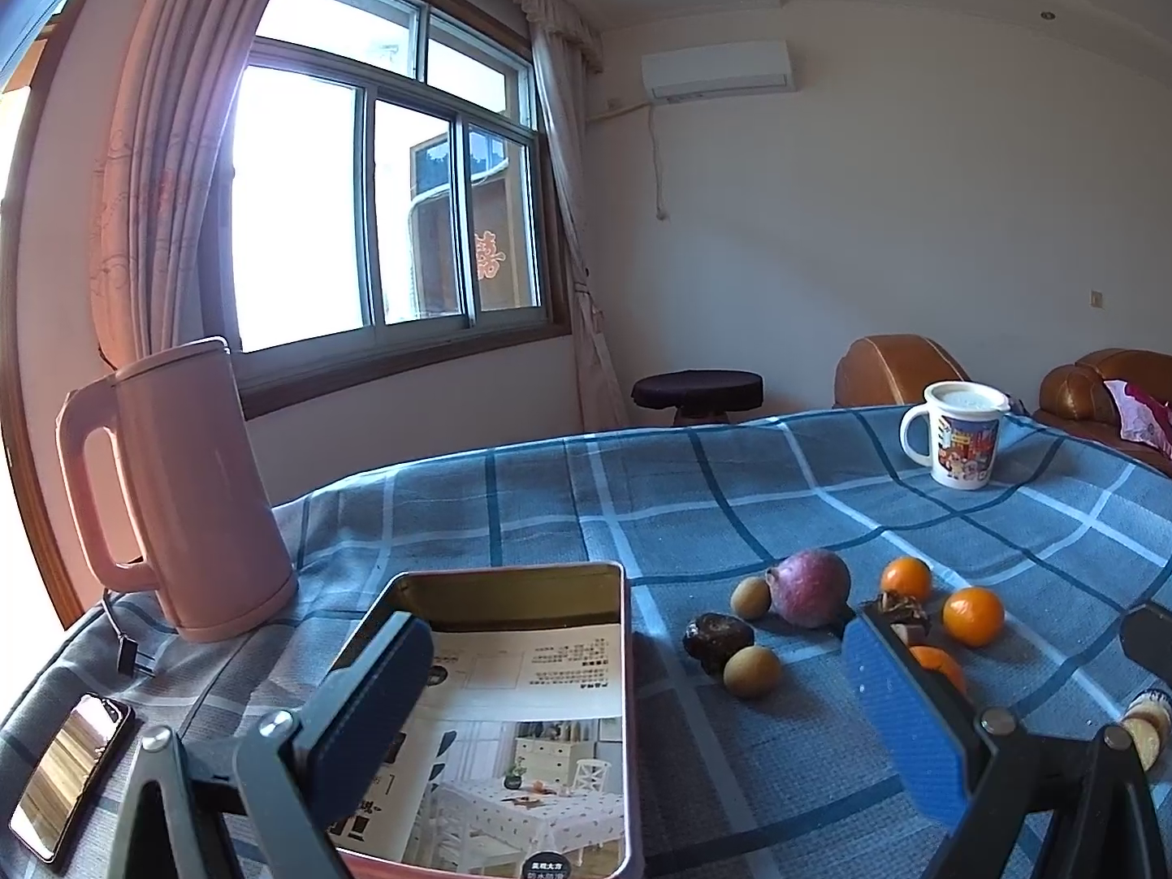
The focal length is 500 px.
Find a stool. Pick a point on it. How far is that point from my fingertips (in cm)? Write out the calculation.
Where the fingertips would meet: at (634, 604), depth ≈ 13.1 cm
Stool: at (701, 397), depth ≈ 212.5 cm
Forward = object depth − fingertip depth = 212.5 − 13.1 = 199.4 cm
Right of the fingertips ≈ 28.5 cm
Down from the fingertips ≈ -36.8 cm
Distance = √(forward² + right² + down²) = √(199.4² + 28.5² + (-36.8)²) = 204.8 cm
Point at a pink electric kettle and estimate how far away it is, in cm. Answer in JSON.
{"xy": [218, 569], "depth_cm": 28.2}
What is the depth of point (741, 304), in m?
2.442
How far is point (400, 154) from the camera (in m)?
1.346
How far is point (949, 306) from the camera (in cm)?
208.7
